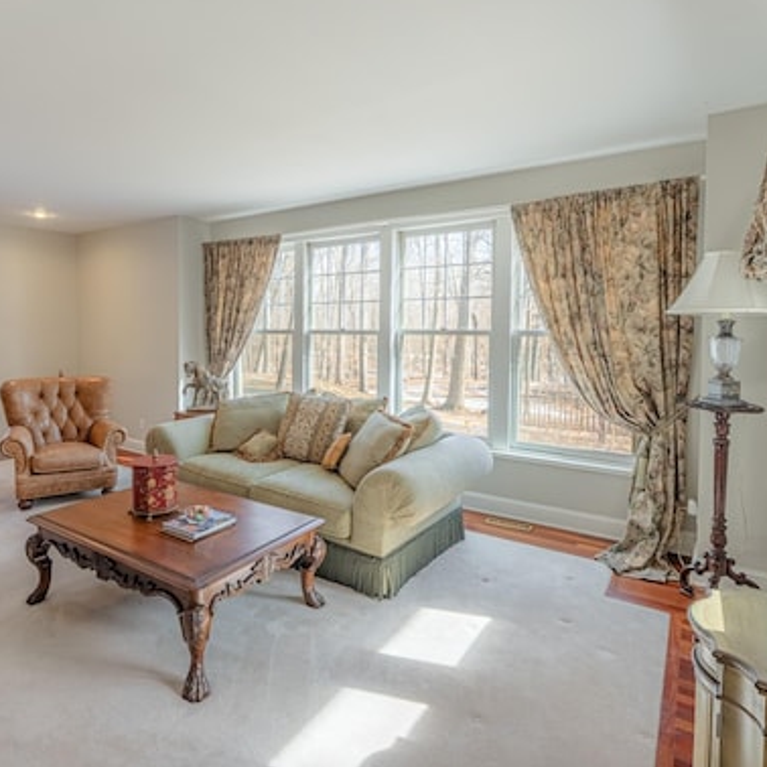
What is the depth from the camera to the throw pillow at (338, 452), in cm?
348.0
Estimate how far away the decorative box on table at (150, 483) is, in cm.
269.5
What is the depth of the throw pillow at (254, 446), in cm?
380.1
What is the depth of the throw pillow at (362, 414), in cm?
369.3
